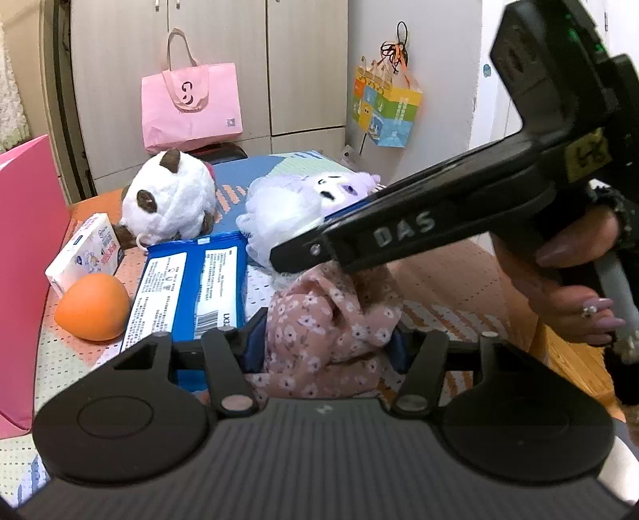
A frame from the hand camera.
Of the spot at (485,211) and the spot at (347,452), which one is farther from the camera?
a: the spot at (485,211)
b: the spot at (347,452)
a: the spot at (485,211)
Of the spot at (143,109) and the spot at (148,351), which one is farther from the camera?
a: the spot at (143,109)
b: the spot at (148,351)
a: the spot at (143,109)
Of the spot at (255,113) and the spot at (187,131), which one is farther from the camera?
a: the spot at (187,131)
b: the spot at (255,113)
b: the spot at (255,113)
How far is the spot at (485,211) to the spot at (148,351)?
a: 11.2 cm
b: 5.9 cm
a: 11.2 cm
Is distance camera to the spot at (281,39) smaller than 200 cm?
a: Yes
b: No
a: Yes
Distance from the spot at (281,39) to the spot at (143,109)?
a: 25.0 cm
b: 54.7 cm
b: 54.7 cm
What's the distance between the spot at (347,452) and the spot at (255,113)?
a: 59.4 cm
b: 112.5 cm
b: 112.5 cm
